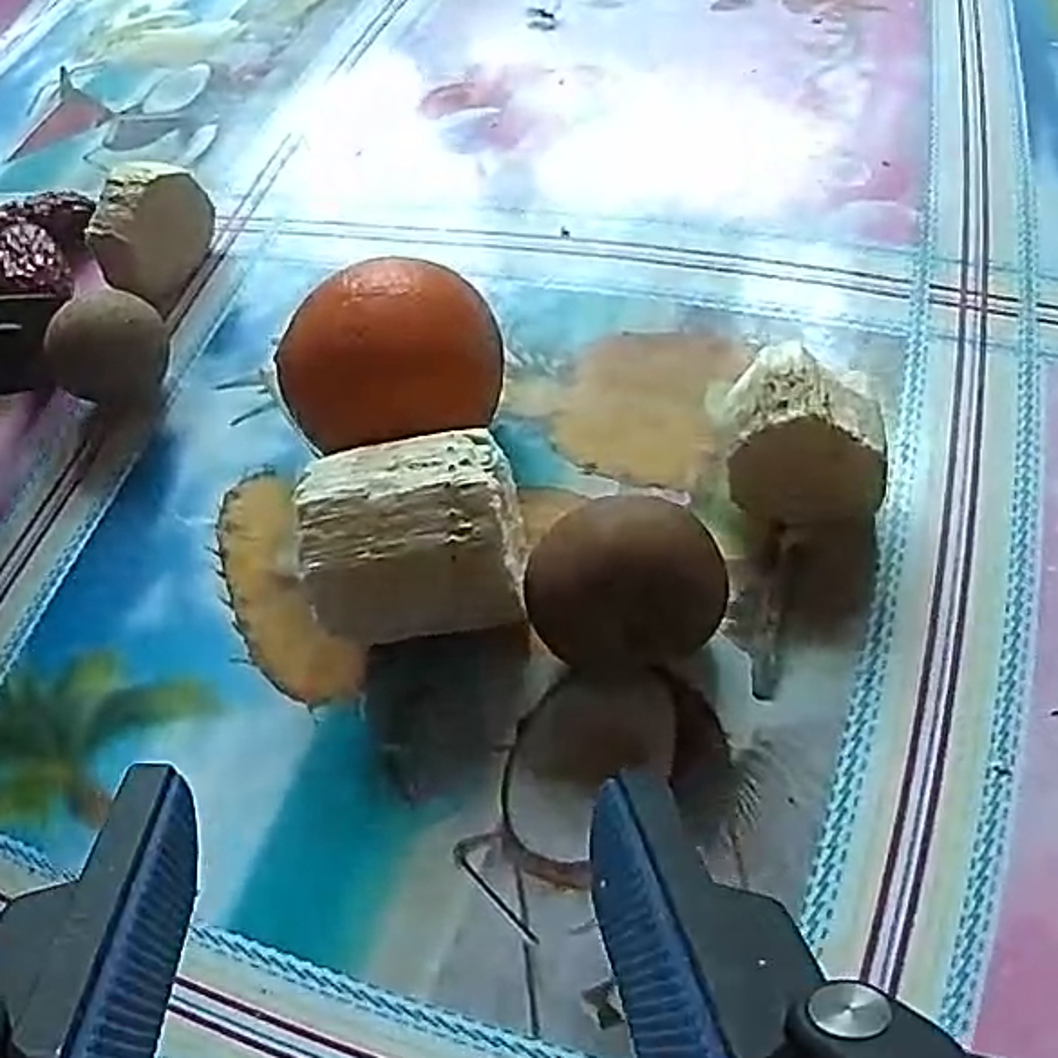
<question>If you reflected this image in a mirror held along its bottom edge, would the reflection show the brown fruit at (391, 348) to the left or right of the brown ball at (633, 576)?</question>
<answer>Left.</answer>
<question>If a caption for this image read 'the brown fruit at (391, 348) is on the left, the brown ball is on the right', would the caption contain an error?</question>
<answer>No.</answer>
<question>Compared with the brown fruit at (391, 348), does the brown ball have more room between it and the photo's bottom edge?</question>
<answer>No.</answer>
<question>Scanning this photo from top to bottom, which of the brown fruit at (391, 348) or the brown ball do you reach last?</question>
<answer>The brown ball.</answer>
